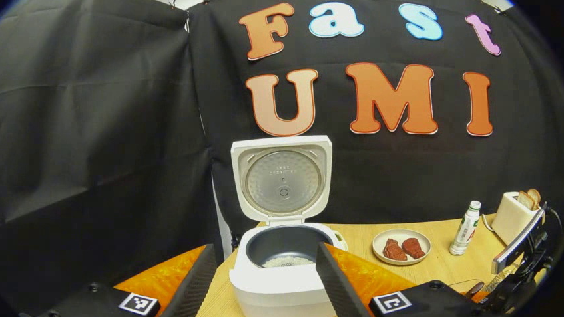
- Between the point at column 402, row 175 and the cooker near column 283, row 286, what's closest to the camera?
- the cooker near column 283, row 286
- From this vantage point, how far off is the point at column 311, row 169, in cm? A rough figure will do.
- 52 centimetres
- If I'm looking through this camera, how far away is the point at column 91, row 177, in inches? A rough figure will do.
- 19 inches
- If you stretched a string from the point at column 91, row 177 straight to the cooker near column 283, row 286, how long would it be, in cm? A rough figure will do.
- 67 centimetres
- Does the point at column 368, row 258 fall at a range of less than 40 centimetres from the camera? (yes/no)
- no
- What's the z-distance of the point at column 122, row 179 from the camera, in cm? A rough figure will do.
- 60 centimetres
